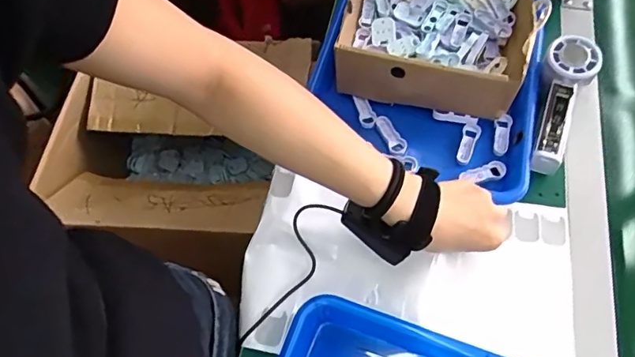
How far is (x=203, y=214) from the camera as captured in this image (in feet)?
2.746

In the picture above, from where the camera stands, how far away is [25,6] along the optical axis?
0.719 feet

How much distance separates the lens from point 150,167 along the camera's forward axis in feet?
3.627

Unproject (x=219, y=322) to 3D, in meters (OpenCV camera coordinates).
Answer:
(-0.086, 0.127, 0.468)

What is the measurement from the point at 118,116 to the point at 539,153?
2.327ft

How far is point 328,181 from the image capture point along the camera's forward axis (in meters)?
0.414

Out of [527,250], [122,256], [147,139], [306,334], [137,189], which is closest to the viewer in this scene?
[122,256]

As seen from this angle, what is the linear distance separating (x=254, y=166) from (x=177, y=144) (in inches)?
6.56

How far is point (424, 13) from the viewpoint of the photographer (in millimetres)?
639

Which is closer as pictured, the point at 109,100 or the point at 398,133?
the point at 398,133

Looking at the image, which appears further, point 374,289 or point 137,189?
point 137,189

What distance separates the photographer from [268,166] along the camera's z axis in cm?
105.5

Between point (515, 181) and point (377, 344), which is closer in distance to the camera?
point (377, 344)

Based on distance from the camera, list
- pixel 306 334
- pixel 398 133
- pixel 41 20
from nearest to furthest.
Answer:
pixel 41 20, pixel 306 334, pixel 398 133

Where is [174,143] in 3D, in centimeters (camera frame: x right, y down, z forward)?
(-29.3, -7.3, 107.7)

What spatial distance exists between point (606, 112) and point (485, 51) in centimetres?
16.2

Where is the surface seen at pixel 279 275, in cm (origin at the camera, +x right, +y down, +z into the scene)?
(-3.7, 9.5, 51.9)

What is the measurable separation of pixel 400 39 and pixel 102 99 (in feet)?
1.846

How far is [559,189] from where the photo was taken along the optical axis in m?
0.539

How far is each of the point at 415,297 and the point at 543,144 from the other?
0.690 ft

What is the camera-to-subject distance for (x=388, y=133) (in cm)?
58.1

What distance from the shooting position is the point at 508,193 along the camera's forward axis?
0.509 metres

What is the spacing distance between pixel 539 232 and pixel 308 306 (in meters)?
0.248
